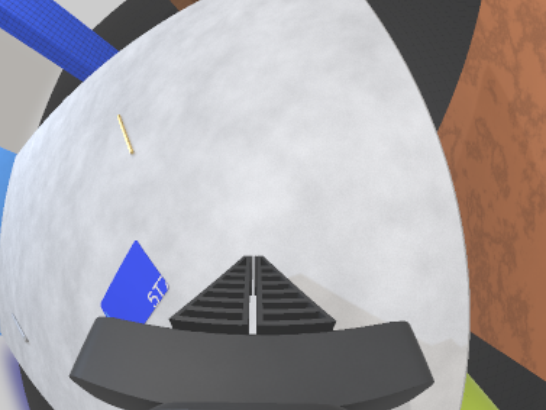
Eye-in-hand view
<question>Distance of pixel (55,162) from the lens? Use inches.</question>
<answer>11.7in.</answer>
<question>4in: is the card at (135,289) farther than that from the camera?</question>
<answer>Yes.</answer>
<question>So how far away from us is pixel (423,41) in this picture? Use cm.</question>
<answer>87.4cm.</answer>
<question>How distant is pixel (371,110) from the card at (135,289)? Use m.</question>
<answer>0.214m.</answer>
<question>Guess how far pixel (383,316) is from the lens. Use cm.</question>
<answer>11.1cm.</answer>
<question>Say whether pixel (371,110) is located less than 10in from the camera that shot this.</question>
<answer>Yes.</answer>
